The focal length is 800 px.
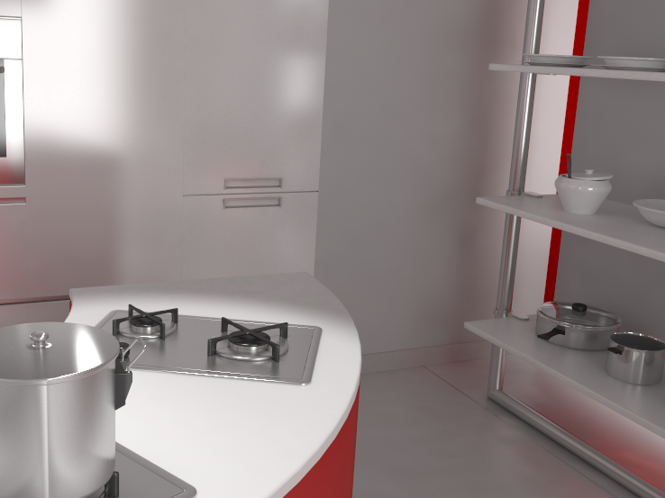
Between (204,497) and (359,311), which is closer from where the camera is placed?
(204,497)

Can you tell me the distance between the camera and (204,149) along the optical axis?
124 inches

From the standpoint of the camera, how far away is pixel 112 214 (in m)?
3.04

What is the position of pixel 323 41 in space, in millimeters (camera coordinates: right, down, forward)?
(-39, -853, 3261)

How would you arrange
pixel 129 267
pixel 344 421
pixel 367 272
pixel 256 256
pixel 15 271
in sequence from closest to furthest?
pixel 344 421 < pixel 15 271 < pixel 129 267 < pixel 256 256 < pixel 367 272

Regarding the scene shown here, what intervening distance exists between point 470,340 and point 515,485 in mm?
1195

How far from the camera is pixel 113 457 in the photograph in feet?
3.25

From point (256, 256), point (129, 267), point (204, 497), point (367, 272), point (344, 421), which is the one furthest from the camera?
point (367, 272)

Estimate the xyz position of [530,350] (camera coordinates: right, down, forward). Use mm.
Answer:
(720, 370, 2984)

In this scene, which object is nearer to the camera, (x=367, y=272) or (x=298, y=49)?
(x=298, y=49)

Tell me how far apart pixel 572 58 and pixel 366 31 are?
899 millimetres

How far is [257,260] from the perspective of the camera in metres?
3.37

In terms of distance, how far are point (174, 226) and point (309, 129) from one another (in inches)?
27.4

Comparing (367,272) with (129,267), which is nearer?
(129,267)

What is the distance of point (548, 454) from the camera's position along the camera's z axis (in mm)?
3101

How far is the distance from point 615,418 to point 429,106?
60.7 inches

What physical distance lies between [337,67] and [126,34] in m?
0.89

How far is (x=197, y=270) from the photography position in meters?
3.26

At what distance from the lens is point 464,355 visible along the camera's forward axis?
397cm

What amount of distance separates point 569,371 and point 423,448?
632mm

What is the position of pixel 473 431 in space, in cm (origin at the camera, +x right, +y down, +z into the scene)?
(56, 72, 324)

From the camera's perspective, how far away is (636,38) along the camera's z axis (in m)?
3.13

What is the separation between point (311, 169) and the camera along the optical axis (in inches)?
133
